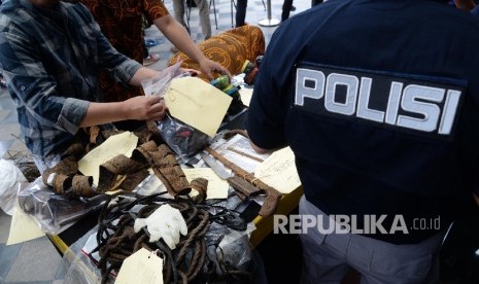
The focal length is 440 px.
<question>How far apart, point to point, are the plastic wrapping at pixel [171, 125] and the white glove at pixel [164, 225]?</question>
<answer>0.52 m.</answer>
<question>Planning a pinch grasp on the white glove: how wide is it?</question>
<answer>0.11 m.</answer>
<question>In this image, is the yellow envelope at pixel [197, 104] narrower than 0.077 m?</question>
<answer>Nope.</answer>
<question>what is distance of the yellow envelope at pixel [197, 104] to the camera</question>
<answer>1.75 m.</answer>
